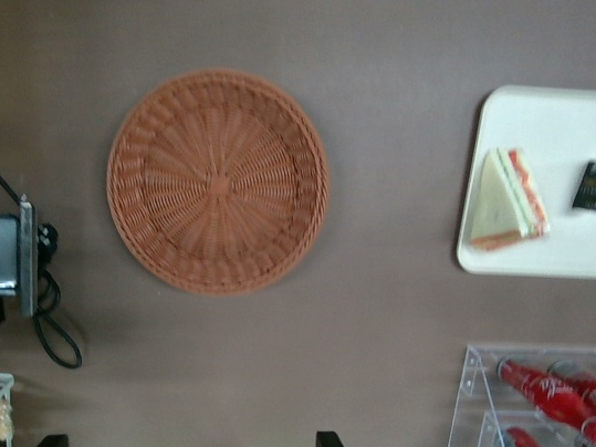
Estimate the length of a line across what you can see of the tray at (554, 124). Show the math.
Physical span ≈ 27.4 cm
Endpoints: (530, 274), (538, 87)
Span in pixels = √((538 - 530)² + (274 - 87)²) = 187 px
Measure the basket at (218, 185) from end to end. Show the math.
Physical span ≈ 29.3 cm
Endpoints: (217, 70), (217, 294)
Span in pixels = 294 - 70 = 224 px
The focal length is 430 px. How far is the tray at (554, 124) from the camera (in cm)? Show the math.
Distance from the camera = focal length × physical span / span in pixels = 430 × 27.4 / 187 = 63.0 cm
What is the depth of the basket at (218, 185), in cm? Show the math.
Distance from the camera = focal length × physical span / span in pixels = 430 × 29.3 / 224 = 56.2 cm
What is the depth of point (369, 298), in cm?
67.0
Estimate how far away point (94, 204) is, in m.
0.62
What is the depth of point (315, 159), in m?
0.56
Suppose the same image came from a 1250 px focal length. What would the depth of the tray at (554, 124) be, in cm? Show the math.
Distance from the camera = focal length × physical span / span in pixels = 1250 × 27.4 / 187 = 183.2 cm
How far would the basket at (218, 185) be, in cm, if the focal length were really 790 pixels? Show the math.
Distance from the camera = focal length × physical span / span in pixels = 790 × 29.3 / 224 = 103.3 cm
